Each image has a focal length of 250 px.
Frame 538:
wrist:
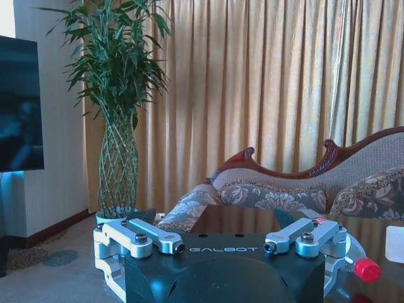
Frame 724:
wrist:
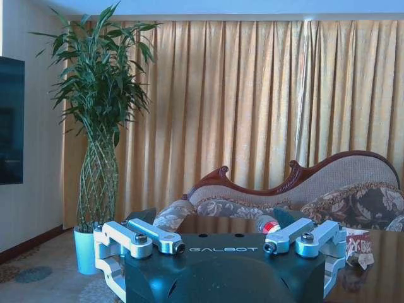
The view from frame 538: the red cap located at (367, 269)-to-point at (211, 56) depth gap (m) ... 2.0
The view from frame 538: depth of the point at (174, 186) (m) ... 2.6
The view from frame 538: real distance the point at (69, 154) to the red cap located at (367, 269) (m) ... 2.7
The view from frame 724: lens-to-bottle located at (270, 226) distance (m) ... 0.7
